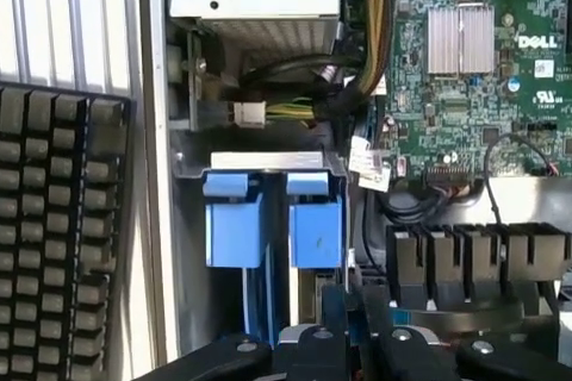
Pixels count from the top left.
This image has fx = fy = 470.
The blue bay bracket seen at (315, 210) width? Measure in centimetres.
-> 2.2cm
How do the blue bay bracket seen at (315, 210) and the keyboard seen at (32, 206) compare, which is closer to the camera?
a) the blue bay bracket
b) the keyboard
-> a
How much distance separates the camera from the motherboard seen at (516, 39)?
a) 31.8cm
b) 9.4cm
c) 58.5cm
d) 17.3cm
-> a
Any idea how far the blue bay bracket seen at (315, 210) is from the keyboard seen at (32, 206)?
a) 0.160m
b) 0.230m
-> b
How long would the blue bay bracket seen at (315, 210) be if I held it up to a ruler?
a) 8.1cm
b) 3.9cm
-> b
